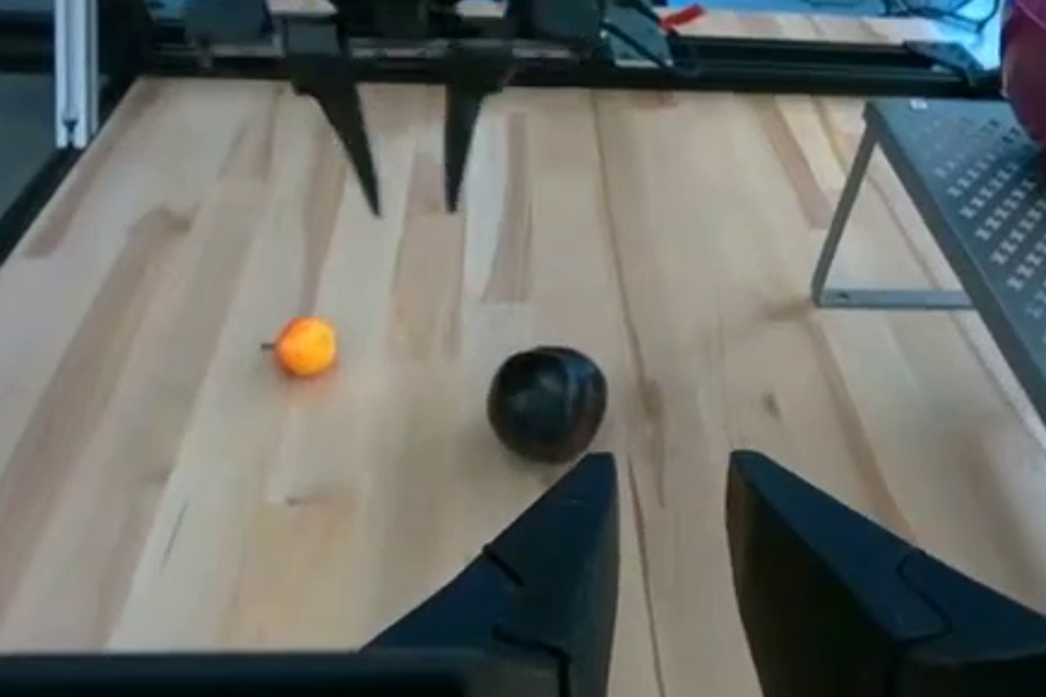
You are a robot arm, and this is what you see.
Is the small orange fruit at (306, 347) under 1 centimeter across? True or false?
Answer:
false
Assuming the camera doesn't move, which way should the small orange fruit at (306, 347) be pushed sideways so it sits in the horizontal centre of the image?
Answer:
right
